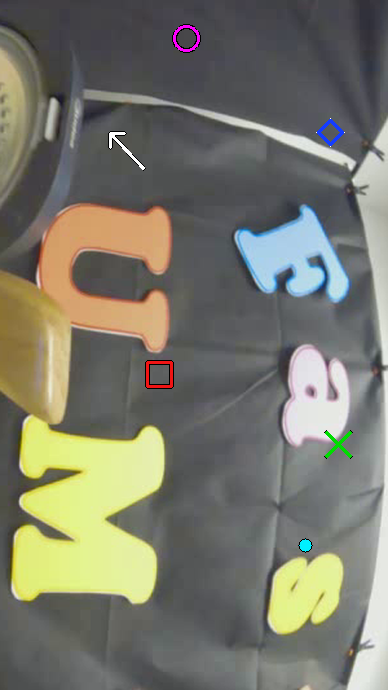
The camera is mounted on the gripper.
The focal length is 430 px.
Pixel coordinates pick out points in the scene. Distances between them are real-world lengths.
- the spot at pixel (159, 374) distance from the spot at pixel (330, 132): 35.0 inches
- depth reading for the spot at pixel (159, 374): 32.6 inches
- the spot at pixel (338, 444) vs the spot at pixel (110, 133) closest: the spot at pixel (110, 133)
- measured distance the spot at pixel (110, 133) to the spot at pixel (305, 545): 43.6 inches
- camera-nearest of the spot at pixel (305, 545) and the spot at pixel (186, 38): the spot at pixel (186, 38)
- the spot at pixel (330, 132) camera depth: 41.5 inches
